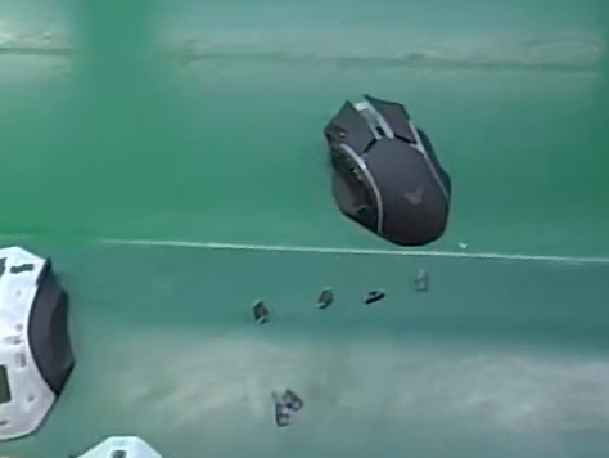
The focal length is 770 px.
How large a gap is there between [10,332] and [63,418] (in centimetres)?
6.0

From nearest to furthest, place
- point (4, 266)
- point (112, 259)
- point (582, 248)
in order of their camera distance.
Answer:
1. point (4, 266)
2. point (112, 259)
3. point (582, 248)

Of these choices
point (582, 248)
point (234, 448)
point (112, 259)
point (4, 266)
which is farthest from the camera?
point (582, 248)

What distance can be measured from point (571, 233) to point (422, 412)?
1.105m

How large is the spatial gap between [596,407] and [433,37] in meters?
0.348

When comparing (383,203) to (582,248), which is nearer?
(383,203)

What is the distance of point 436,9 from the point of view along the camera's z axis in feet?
2.153

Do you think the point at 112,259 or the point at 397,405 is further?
the point at 112,259

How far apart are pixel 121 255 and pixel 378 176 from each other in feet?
0.641

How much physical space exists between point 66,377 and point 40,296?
51 mm

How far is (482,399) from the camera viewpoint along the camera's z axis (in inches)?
17.55

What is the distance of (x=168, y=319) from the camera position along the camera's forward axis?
1.669 ft

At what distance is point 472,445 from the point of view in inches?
17.28

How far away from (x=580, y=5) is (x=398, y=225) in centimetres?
31.6

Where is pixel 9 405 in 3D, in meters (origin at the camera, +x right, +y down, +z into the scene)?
(-0.168, 0.101, 0.454)

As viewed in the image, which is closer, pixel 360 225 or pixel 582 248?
pixel 360 225

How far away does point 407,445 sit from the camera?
44.3 cm

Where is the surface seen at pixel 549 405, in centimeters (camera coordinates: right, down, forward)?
(14.3, 10.3, 44.3)

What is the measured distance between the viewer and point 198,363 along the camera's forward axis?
47.9 centimetres

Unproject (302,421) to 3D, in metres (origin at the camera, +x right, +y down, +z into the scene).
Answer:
(-0.001, 0.111, 0.449)

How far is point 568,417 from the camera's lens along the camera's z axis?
445 millimetres

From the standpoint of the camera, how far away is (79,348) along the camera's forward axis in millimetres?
501

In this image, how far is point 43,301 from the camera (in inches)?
18.68
